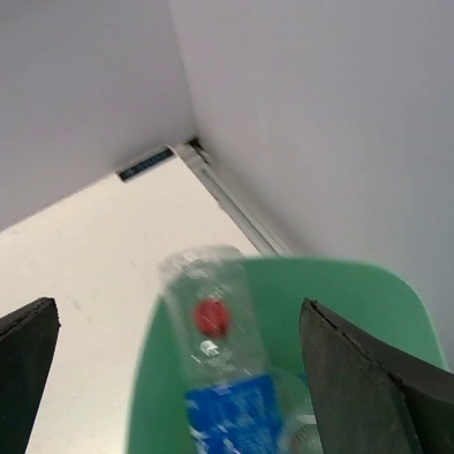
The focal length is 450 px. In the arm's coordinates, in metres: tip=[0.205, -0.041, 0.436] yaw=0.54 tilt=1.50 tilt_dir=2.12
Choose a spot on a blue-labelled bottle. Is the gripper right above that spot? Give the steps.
Blue-labelled bottle: at (228, 421)
Spot straight below the gripper: (242, 439)
Gap right in the picture: about -0.008 m
Gap up in the picture: about 0.012 m
Picture right, in the arm's axes = (cos(yaw), sin(yaw)) = (cos(0.54), sin(0.54)) = (0.858, 0.514)
Picture up, in the arm's axes = (-sin(yaw), cos(yaw)) = (-0.514, 0.858)
Move = gap right * picture right + gap up * picture up = -0.008 * (0.858, 0.514) + 0.012 * (-0.514, 0.858) = (-0.013, 0.006) m
Goal = tip + move = (0.205, -0.041) + (-0.013, 0.006) = (0.192, -0.035) m
Distance to move = sqrt((-0.013)^2 + 0.006^2) = 0.014 m
Lined up (within 0.02 m)? 0.014 < 0.02, so yes
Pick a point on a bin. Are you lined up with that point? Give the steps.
Bin: at (360, 279)
Spot straight below the gripper: (242, 439)
Gap right in the picture: about 0.097 m
Gap up in the picture: about 0.119 m
Picture right, in the arm's axes = (cos(yaw), sin(yaw)) = (cos(0.54), sin(0.54)) = (0.858, 0.514)
Picture up, in the arm's axes = (-sin(yaw), cos(yaw)) = (-0.514, 0.858)
Move = gap right * picture right + gap up * picture up = 0.097 * (0.858, 0.514) + 0.119 * (-0.514, 0.858) = (0.022, 0.152) m
Goal = tip + move = (0.205, -0.041) + (0.022, 0.152) = (0.227, 0.111) m
Distance to move = sqrt(0.022^2 + 0.152^2) = 0.154 m
Lined up (within 0.02 m)? 0.154 >= 0.02, so no
